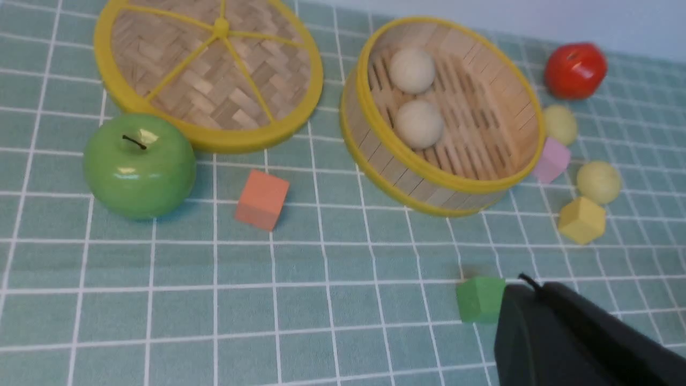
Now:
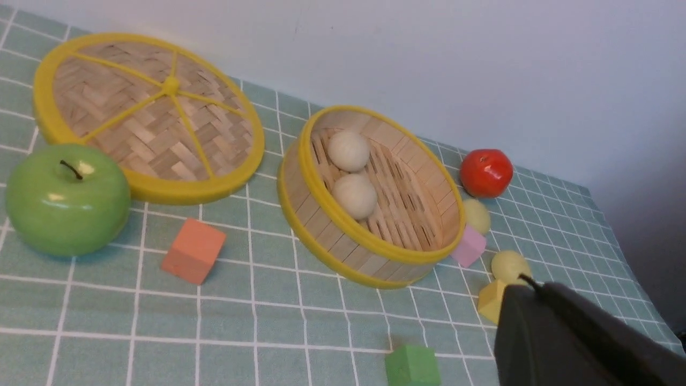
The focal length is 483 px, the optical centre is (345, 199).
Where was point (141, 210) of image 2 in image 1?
[210, 162]
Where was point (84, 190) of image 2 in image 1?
[150, 161]
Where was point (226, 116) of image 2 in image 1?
[281, 50]
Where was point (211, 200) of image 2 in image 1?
[275, 144]
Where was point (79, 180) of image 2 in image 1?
[144, 150]
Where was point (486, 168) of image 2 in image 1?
[575, 67]
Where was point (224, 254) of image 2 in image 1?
[292, 198]
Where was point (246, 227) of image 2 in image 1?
[311, 168]
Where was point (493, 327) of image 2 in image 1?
[575, 246]
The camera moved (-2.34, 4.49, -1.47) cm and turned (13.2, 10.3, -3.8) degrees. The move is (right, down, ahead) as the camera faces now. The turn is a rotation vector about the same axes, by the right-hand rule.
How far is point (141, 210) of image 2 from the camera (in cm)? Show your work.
Same point in image 1: (210, 162)
Lens distortion: small
Corrected for the turn = (210, 162) rotated by (-13.2, -10.3, 3.8) degrees = (108, 263)
Parallax in y = 263 - 210 = 53 px
Pixels from centre = 263 - 199 = 64 px
Depth = (focal length × move down - pixels from centre × move ahead) / parallax = (483 × 4.49 - 64 × (-1.47)) / 53 = (2168.67 - (-94.08)) / 53 = 2262.75 / 53 = 42.7 cm
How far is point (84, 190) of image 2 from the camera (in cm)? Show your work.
Same point in image 1: (150, 161)
Lens distortion: small
Corrected for the turn = (150, 161) rotated by (-13.2, -10.3, 3.8) degrees = (38, 258)
Parallax in y = 258 - 190 = 68 px
Pixels from centre = 258 - 199 = 59 px
Depth = (focal length × move down - pixels from centre × move ahead) / parallax = (483 × 4.49 - 59 × (-1.47)) / 68 = (2168.67 - (-86.73)) / 68 = 2255.4 / 68 = 33.2 cm
